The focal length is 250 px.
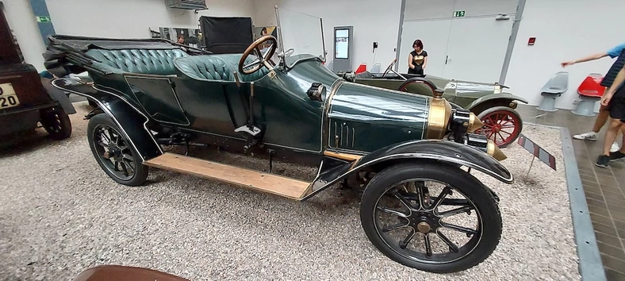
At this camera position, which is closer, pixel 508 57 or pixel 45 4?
pixel 45 4

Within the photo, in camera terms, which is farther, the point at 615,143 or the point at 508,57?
the point at 508,57

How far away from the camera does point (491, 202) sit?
1265mm

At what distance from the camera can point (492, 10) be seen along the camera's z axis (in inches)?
220

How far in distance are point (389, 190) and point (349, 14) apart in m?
7.31

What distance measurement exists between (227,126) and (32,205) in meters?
1.83

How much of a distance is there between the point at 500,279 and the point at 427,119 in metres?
1.01

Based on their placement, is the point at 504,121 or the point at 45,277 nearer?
the point at 45,277

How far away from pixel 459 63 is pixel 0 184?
805 centimetres

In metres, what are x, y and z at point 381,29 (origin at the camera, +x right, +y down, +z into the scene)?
(1.95, -3.11, 7.12)

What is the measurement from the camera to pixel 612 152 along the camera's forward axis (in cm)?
303

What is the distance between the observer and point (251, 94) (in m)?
1.87

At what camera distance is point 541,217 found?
1988mm

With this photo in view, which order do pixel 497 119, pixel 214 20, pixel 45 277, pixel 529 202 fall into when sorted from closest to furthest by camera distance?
pixel 45 277, pixel 529 202, pixel 497 119, pixel 214 20

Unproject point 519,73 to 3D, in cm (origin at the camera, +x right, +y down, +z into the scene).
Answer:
(468, -151, 572)

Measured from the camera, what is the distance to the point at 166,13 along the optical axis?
685 cm

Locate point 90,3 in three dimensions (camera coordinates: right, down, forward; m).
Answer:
(-4.72, -2.91, 5.40)

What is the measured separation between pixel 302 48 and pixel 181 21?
3644 mm

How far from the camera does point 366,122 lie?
1686 mm

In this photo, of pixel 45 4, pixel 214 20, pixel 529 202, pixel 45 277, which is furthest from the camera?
pixel 214 20

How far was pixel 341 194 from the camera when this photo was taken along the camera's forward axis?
2264 mm

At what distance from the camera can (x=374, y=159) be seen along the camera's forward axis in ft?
4.82

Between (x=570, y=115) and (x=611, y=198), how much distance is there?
3.61 m
